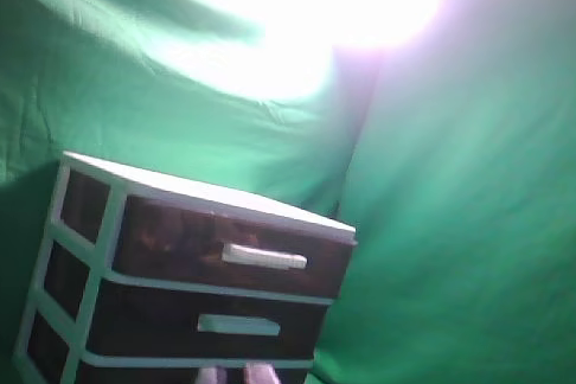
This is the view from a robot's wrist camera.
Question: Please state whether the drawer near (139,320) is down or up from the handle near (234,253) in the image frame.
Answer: down

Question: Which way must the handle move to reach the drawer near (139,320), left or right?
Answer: left

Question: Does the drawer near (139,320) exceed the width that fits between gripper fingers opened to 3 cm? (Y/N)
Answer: Y

